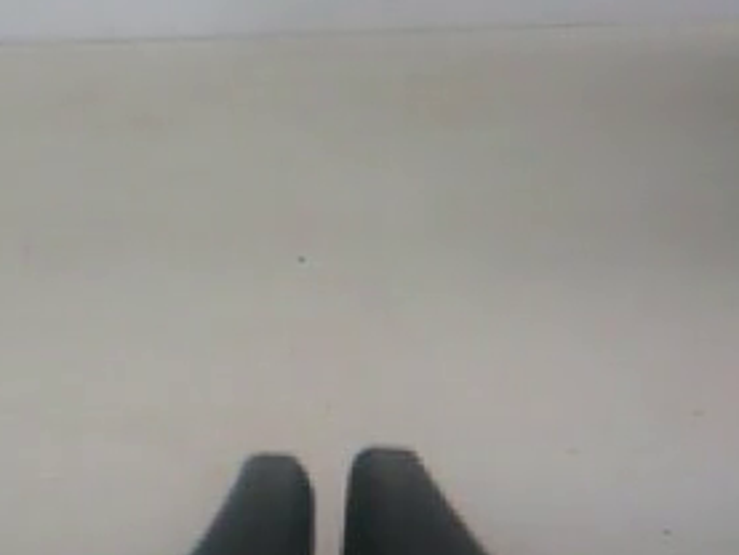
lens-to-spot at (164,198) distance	529 mm
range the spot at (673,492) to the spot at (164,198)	241 mm
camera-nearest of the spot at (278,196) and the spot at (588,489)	the spot at (588,489)
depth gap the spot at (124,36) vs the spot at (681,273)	170 mm
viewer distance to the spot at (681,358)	443 mm
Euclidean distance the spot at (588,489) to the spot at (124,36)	374 mm
